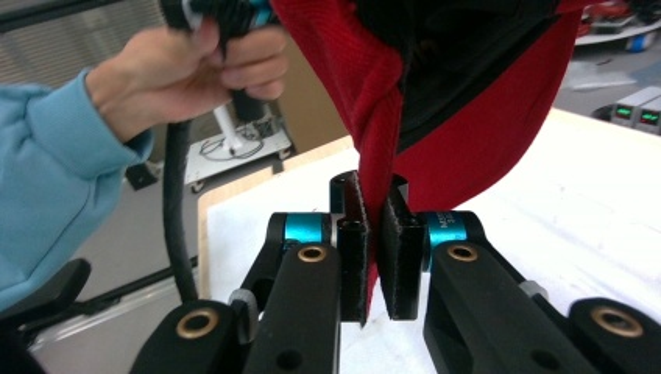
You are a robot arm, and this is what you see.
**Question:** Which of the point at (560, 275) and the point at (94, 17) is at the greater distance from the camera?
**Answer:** The point at (94, 17)

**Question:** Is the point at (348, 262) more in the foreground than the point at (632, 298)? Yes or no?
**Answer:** Yes

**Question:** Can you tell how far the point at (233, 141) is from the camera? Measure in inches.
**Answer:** 85.4 in

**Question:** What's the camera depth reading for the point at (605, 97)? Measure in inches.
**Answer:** 71.5 in

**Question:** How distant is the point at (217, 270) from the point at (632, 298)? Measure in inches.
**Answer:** 15.3 in

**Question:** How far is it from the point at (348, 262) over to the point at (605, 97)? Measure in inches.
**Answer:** 92.0 in

